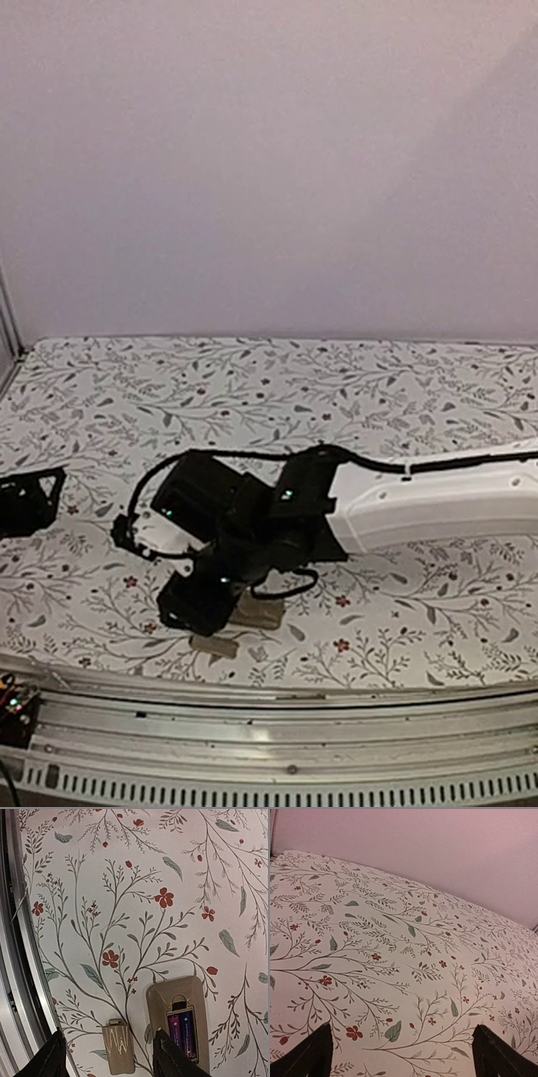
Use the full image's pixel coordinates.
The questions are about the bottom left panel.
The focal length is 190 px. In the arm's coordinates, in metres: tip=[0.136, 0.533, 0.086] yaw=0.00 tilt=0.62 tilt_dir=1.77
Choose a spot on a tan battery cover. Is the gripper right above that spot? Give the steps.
Tan battery cover: at (118, 1048)
Going straight down, the gripper lands at: (120, 1011)
Gap right in the image ≈ -0.002 m
Gap up in the image ≈ -0.034 m
Image right, in the arm's axes = (cos(yaw), sin(yaw)) = (cos(0.00), sin(0.00)) = (1.000, 0.000)
Image up, in the arm's axes = (-sin(yaw), cos(yaw)) = (0.000, 1.000)
Move = gap right · image right + gap up · image up = -0.002 · (1.000, 0.000) + (-0.034) · (0.000, 1.000) = (-0.002, -0.034) m
New position = tip + move = (0.136, 0.533) + (-0.002, -0.034) = (0.134, 0.499) m
Distance to move = √((-0.002)² + (-0.034)²) = 0.034 m
Lined up (within 0.02 m)? 0.034 ≥ 0.02, so no
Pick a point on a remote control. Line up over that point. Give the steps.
Remote control: at (159, 1012)
Going straight down, the gripper lands at: (120, 1011)
Gap right in the image ≈ 0.033 m
Gap up in the image ≈ 0.002 m
Image right, in the arm's axes = (cos(yaw), sin(yaw)) = (cos(0.00), sin(0.00)) = (1.000, 0.000)
Image up, in the arm's axes = (-sin(yaw), cos(yaw)) = (0.000, 1.000)
Move = gap right · image right + gap up · image up = 0.033 · (1.000, 0.000) + 0.002 · (0.000, 1.000) = (0.033, 0.002) m
New position = tip + move = (0.136, 0.533) + (0.033, 0.002) = (0.169, 0.535) m
Distance to move = √(0.033² + 0.002²) = 0.033 m
Lined up to begin with (within 0.02 m)? 0.033 ≥ 0.02, so no
